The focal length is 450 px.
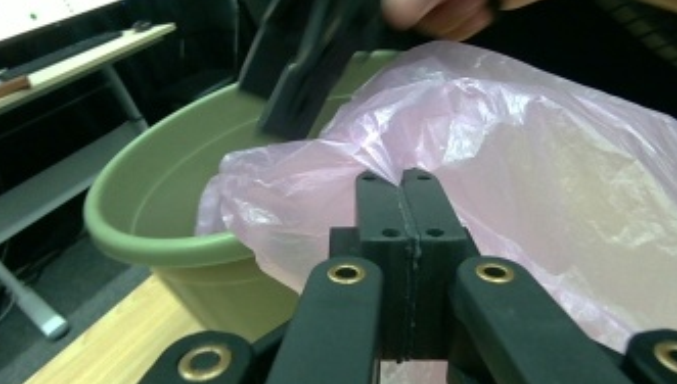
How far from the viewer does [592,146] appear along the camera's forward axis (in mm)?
167

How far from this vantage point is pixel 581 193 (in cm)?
16.5

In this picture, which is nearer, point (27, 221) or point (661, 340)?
point (661, 340)

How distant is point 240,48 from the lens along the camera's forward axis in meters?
2.000

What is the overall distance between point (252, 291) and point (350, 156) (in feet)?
0.284

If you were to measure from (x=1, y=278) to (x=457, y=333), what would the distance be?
2.016 metres

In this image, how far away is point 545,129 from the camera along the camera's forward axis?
0.170 m

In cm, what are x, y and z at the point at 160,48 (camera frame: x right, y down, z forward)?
(-82.0, -66.6, 209.3)

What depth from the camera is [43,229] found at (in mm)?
1939

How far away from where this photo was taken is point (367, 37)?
19.4 cm

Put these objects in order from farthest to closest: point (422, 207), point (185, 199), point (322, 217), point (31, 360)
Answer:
point (31, 360) > point (185, 199) > point (322, 217) > point (422, 207)

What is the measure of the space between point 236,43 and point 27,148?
937 millimetres

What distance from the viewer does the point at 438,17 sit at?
0.722ft

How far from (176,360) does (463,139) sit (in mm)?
134

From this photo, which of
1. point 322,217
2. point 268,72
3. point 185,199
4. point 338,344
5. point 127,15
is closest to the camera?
point 338,344

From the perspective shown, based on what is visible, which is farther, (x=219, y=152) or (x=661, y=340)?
(x=219, y=152)

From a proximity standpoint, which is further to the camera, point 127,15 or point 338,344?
point 127,15

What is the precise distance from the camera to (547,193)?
16.6 centimetres

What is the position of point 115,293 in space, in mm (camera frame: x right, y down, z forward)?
(-805, 367, 1631)

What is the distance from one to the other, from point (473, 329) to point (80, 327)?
1759mm

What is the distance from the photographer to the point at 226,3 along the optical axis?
1.979 m

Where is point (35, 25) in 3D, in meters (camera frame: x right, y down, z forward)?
(-1.093, -0.603, 1.653)
